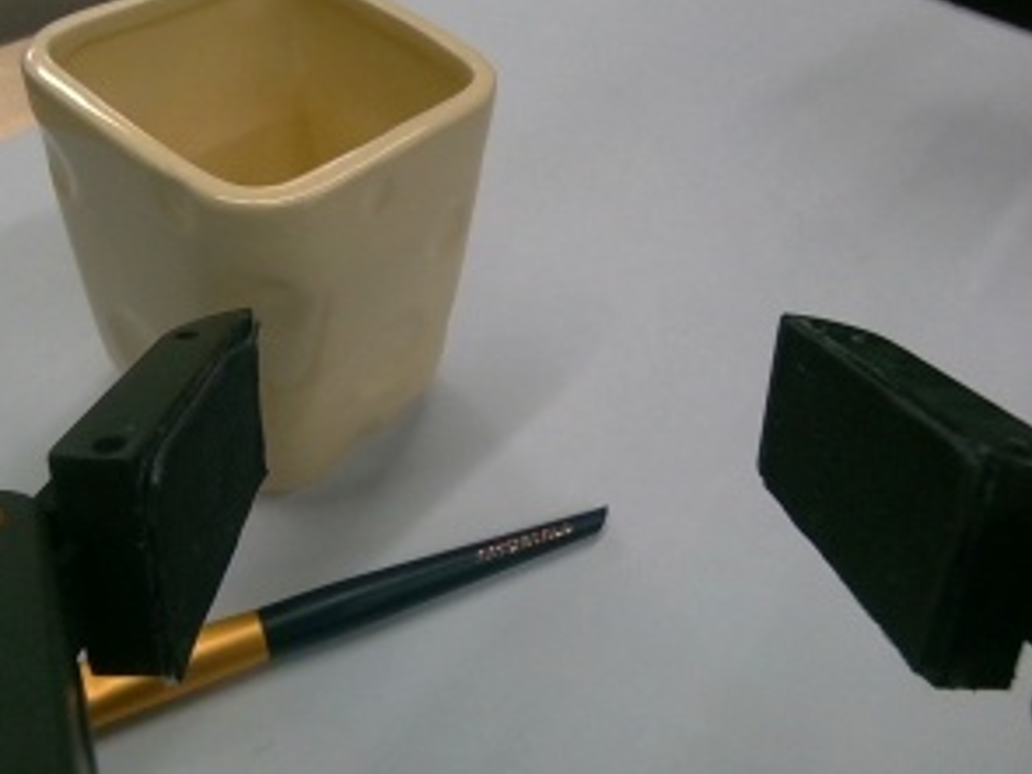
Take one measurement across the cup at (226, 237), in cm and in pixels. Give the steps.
True size ≈ 10.3 cm
Opposite edges: (86, 281), (481, 159)
Apparent size = √((481 − 86)² + (281 − 159)²) = 413 px
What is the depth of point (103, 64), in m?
0.177
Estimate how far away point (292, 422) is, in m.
0.187
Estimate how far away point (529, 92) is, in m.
0.384
